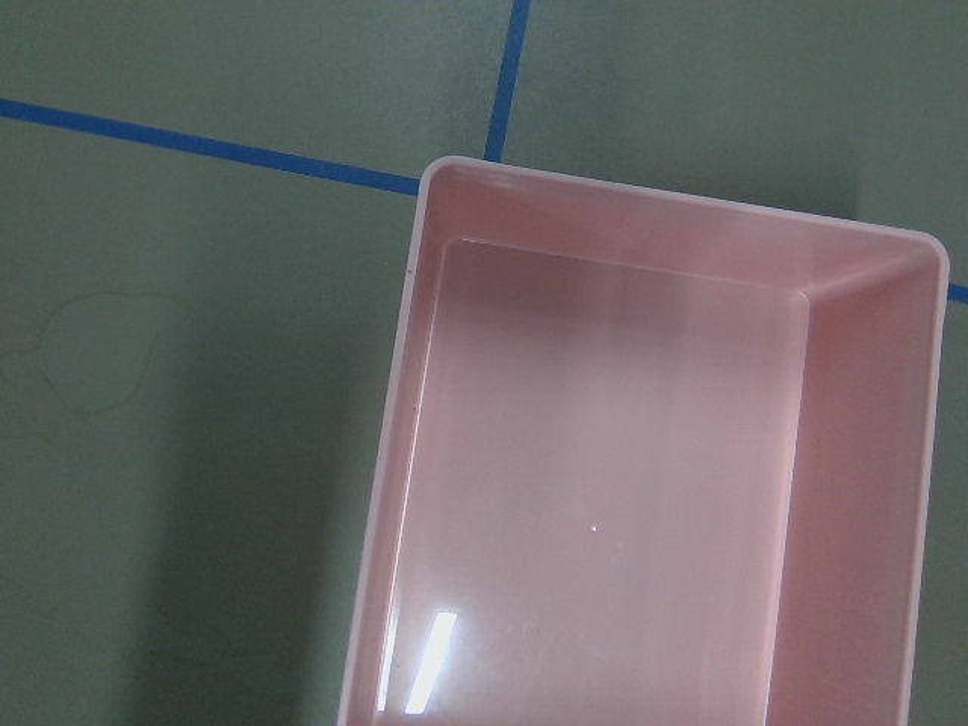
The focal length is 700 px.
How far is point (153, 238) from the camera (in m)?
0.398
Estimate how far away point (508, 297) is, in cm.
40.5
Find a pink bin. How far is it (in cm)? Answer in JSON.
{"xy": [651, 490], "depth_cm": 40.1}
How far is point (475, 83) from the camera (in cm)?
41.7
